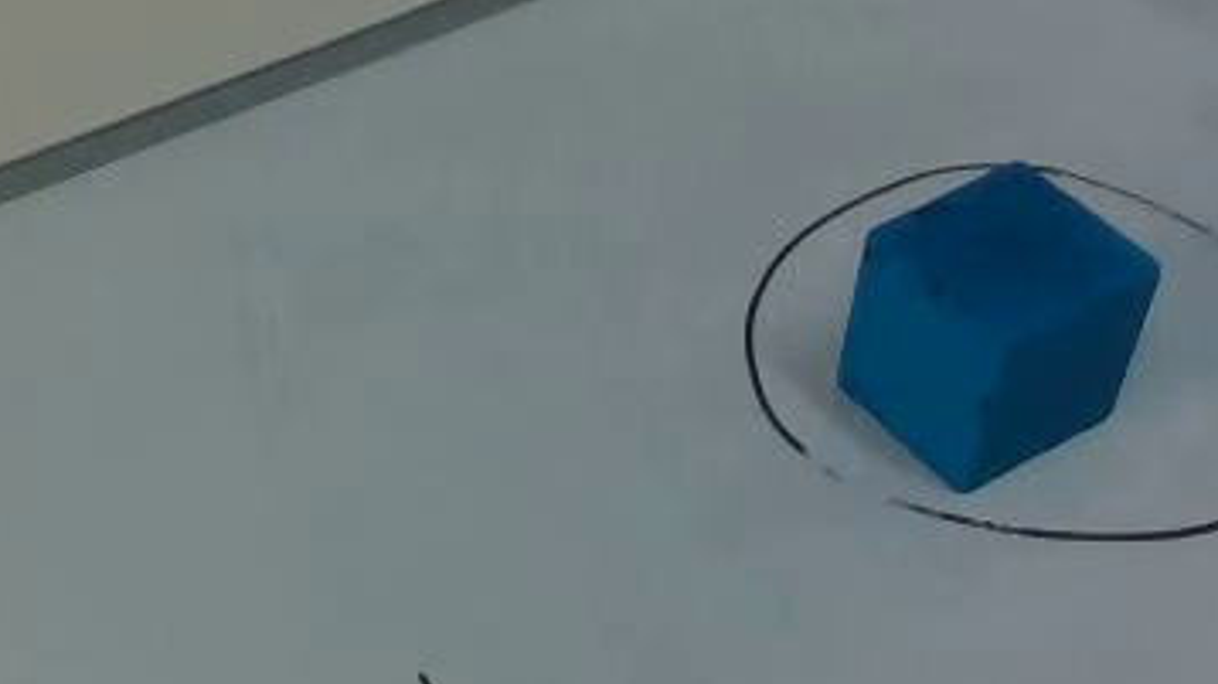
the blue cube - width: 2.9 inches
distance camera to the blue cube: 19.0 inches
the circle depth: 20.1 inches
